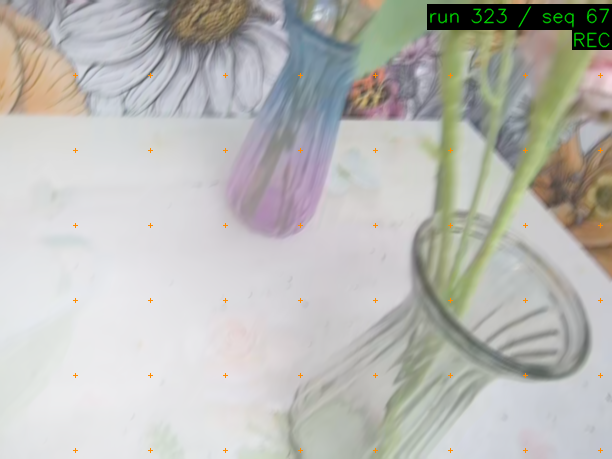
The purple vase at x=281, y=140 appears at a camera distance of 18.0 in.
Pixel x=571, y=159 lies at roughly 32.4 in from the camera.
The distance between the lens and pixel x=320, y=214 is 22.8 in.
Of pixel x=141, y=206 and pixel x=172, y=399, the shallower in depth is pixel x=172, y=399.
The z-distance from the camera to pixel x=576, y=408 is 20.3 in.
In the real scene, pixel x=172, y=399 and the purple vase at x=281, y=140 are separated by 9.6 in, point to point.
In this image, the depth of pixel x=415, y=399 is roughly 11.0 in.
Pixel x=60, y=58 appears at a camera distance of 20.5 in.
